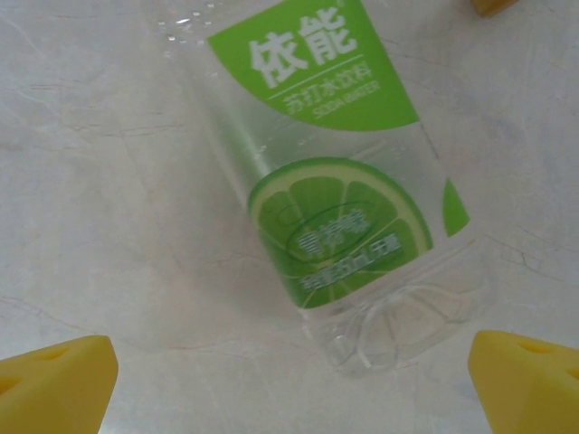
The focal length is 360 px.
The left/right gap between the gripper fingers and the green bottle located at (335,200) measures 1.0 centimeters to the right.
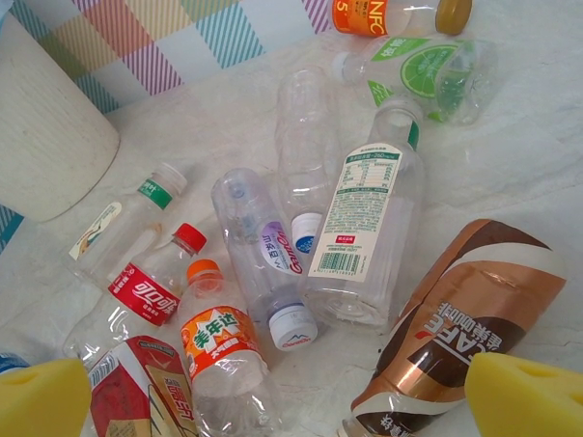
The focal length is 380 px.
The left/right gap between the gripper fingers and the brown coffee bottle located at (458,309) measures 9.6 centimeters to the right.
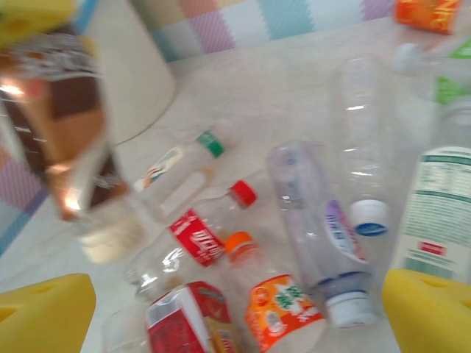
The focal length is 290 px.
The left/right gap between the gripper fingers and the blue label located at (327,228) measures 7.5 centimeters to the right.
